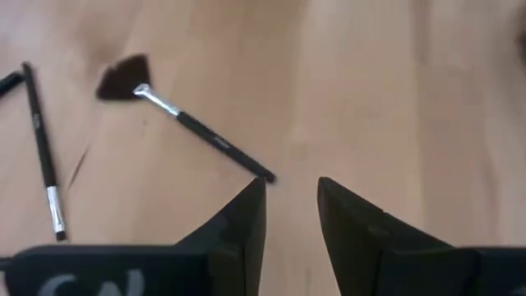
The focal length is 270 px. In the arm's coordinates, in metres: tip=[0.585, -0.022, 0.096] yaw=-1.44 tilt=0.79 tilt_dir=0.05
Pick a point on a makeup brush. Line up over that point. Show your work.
Makeup brush: pixel (125, 85)
Spot straight below the gripper: (271, 216)
Error right in the picture ~ -0.098 m
Error up in the picture ~ 0.082 m
Picture right, in the arm's axes = (cos(yaw), sin(yaw)) = (cos(-1.44), sin(-1.44)) = (0.130, -0.991)
Picture up, in the arm's axes = (-sin(yaw), cos(yaw)) = (0.991, 0.130)
Move = error right * picture right + error up * picture up = -0.098 * (0.130, -0.991) + 0.082 * (0.991, 0.130) = (0.069, 0.108) m
New position = tip + move = (0.585, -0.022) + (0.069, 0.108) = (0.654, 0.086) m
Distance to move = sqrt(0.069**2 + 0.108**2) = 0.128 m
Lined up before moving (within 0.02 m)? 0.128 >= 0.02, so no
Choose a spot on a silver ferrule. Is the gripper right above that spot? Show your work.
Silver ferrule: pixel (143, 90)
Spot straight below the gripper: (271, 216)
Error right in the picture ~ -0.085 m
Error up in the picture ~ 0.079 m
Picture right, in the arm's axes = (cos(yaw), sin(yaw)) = (cos(-1.44), sin(-1.44)) = (0.130, -0.991)
Picture up, in the arm's axes = (-sin(yaw), cos(yaw)) = (0.991, 0.130)
Move = error right * picture right + error up * picture up = -0.085 * (0.130, -0.991) + 0.079 * (0.991, 0.130) = (0.067, 0.095) m
New position = tip + move = (0.585, -0.022) + (0.067, 0.095) = (0.652, 0.073) m
Distance to move = sqrt(0.067**2 + 0.095**2) = 0.116 m
Lined up (within 0.02 m)? 0.116 >= 0.02, so no
